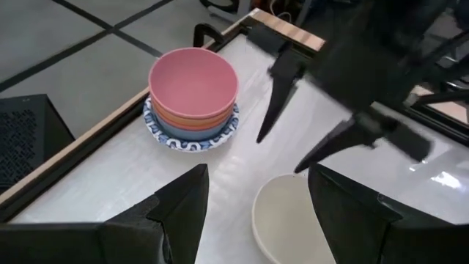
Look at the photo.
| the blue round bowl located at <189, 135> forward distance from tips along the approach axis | 12 inches |
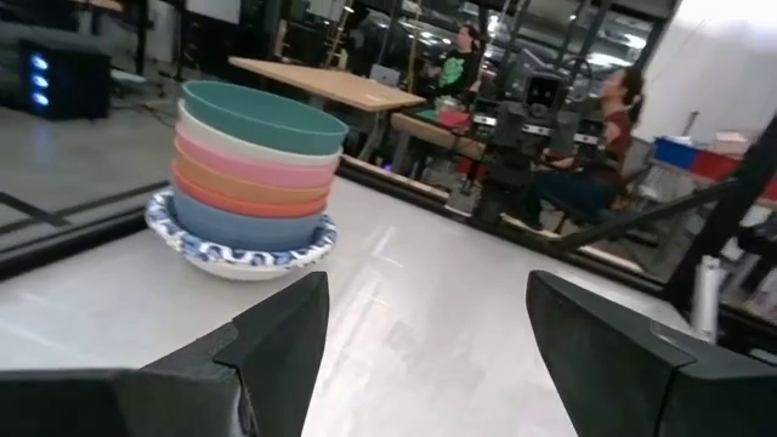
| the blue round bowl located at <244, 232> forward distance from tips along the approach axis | 9 inches |
